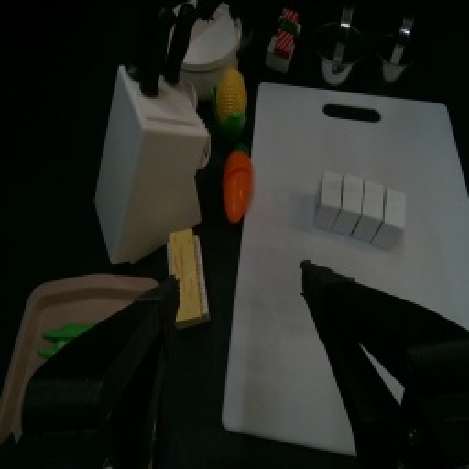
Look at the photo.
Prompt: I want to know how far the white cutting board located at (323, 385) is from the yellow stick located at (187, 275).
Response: 15.2 centimeters

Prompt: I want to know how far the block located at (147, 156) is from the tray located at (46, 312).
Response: 17.5 centimeters

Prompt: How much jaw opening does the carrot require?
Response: 3.4 centimeters

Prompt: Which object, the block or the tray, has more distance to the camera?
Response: The tray

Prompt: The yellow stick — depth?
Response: 28.2 centimeters

